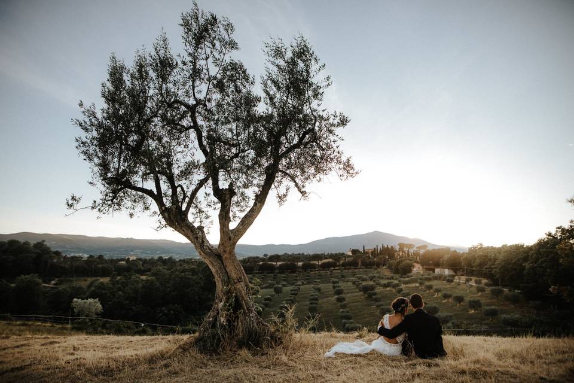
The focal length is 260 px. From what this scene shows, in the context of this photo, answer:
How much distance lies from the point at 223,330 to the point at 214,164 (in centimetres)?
529

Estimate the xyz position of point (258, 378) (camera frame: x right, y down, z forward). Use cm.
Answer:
(-62, 407, 569)

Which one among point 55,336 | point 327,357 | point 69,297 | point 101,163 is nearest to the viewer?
point 327,357

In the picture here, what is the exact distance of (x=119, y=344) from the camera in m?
10.9

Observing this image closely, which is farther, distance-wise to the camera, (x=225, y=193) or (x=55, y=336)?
(x=55, y=336)

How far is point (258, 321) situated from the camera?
852cm

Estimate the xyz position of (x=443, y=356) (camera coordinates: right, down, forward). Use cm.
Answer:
(395, 416, 660)

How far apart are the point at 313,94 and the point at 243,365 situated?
869 centimetres

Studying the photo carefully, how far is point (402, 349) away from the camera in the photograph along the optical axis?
23.3ft

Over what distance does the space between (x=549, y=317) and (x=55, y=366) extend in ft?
146

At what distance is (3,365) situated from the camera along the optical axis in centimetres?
752

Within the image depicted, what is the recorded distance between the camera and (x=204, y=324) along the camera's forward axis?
839cm

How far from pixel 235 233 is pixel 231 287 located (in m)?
1.79

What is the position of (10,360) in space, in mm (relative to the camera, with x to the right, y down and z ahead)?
(-8613, 5261, 8133)

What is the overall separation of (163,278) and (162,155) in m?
67.4

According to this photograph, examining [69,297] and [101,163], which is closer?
[101,163]

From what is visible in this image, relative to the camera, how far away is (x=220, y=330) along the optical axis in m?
8.16

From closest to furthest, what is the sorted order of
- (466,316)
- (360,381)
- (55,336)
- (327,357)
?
(360,381)
(327,357)
(55,336)
(466,316)

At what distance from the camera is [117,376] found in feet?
20.8

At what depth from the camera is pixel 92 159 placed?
884cm

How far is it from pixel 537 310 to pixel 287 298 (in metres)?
40.4

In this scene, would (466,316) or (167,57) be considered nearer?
(167,57)

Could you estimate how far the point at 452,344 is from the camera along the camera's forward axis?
7.57 m
